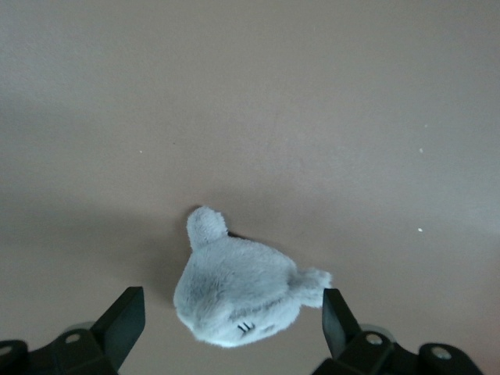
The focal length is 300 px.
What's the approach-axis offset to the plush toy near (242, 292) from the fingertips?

About 41 millimetres

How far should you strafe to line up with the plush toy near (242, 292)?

4 millimetres right

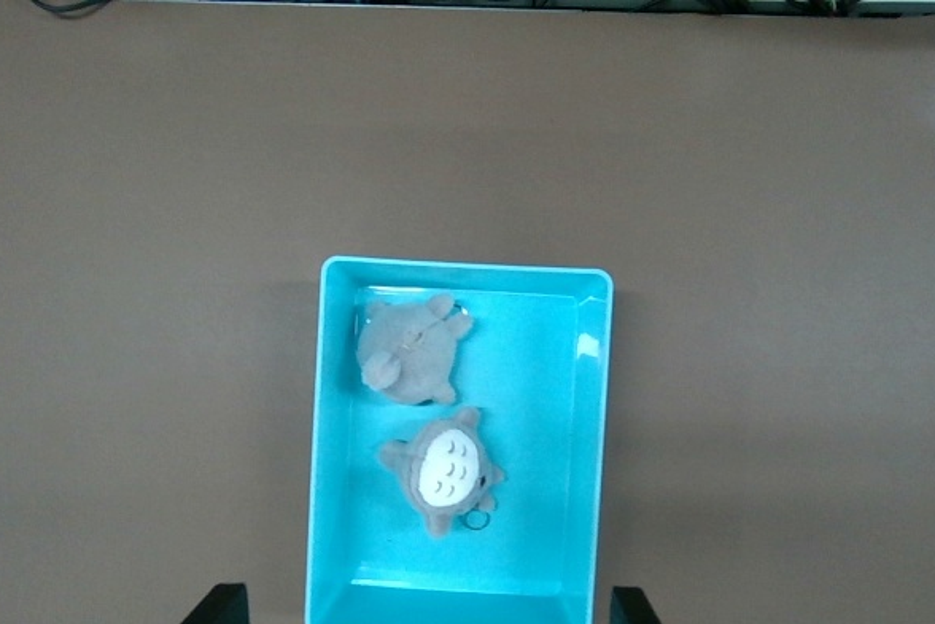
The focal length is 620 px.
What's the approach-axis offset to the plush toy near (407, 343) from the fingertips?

About 387 millimetres

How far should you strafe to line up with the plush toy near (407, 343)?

43 millimetres left

